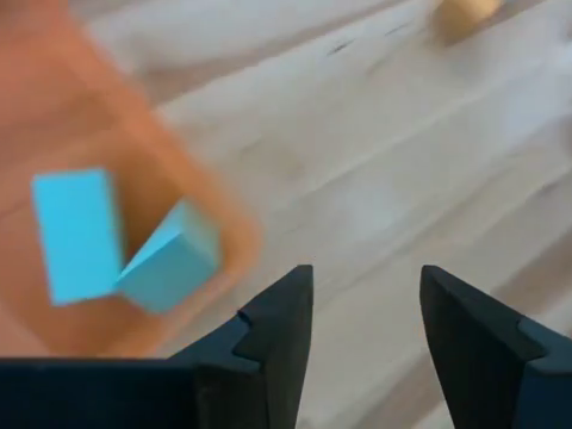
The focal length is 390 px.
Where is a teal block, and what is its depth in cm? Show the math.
Position in the image: (74, 200)
Edge pixels: (69, 172), (91, 297)
Span in pixels = √((91 - 69)² + (297 - 172)²) = 127 px
True span ≈ 6.1 cm
Depth = focal length × true span / span in pixels = 390 × 6.1 / 127 = 18.7 cm
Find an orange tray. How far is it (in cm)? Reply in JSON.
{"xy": [53, 114], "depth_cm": 20.9}
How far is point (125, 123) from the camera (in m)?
0.220
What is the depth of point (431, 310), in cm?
9.6
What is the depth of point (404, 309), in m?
0.274
